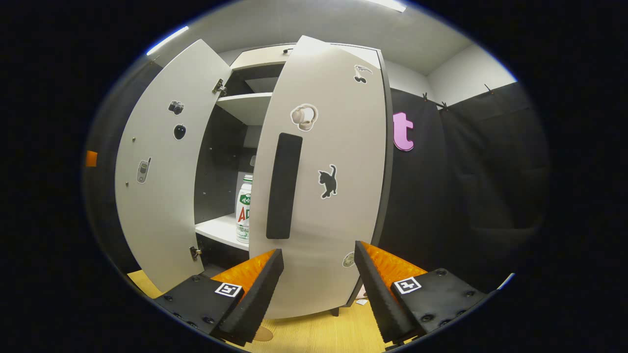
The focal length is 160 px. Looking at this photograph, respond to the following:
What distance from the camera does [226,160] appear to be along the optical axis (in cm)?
55.9

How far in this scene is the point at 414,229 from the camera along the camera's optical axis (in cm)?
82.8

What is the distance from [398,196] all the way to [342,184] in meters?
0.675

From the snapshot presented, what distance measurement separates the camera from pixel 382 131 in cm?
35.6

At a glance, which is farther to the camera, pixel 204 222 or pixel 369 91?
pixel 204 222

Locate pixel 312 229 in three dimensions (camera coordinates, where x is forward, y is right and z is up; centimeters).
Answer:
(32.2, -0.5, -12.0)

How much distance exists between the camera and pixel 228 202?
1.989 ft

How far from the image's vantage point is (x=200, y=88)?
0.949 feet

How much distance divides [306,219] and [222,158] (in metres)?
0.443

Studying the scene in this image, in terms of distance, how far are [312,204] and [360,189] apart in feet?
0.391

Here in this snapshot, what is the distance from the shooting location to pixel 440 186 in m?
0.826

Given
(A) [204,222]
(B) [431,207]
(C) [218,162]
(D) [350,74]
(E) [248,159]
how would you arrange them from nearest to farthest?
(D) [350,74] → (A) [204,222] → (C) [218,162] → (E) [248,159] → (B) [431,207]

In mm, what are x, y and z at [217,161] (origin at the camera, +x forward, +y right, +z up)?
(496, -361, 78)

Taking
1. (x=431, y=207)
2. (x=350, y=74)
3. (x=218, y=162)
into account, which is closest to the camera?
(x=350, y=74)

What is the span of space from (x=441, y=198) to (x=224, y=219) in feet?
4.202

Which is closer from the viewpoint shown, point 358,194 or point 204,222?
point 358,194

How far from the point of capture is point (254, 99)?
1.345ft

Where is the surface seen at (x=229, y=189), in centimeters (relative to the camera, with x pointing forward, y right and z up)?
(60.7, -37.0, -4.4)

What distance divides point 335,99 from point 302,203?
0.281 m

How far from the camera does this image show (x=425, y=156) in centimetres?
84.5

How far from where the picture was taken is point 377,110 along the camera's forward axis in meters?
0.356

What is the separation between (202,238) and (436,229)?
52.71 inches
